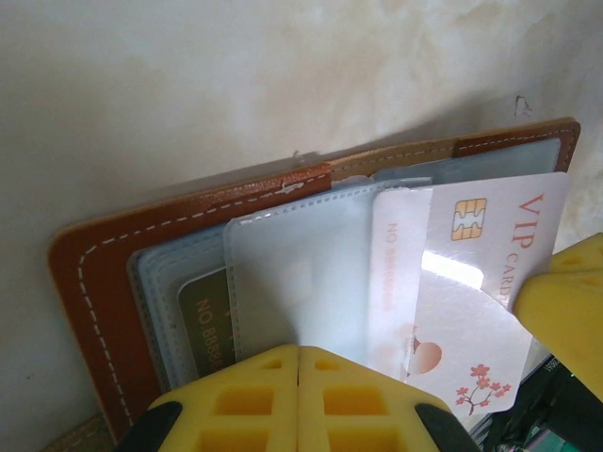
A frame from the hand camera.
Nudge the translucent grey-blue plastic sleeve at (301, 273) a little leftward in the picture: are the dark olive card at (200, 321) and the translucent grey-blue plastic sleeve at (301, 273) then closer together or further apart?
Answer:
Closer together
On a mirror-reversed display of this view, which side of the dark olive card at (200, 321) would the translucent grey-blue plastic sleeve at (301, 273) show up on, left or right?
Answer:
Left
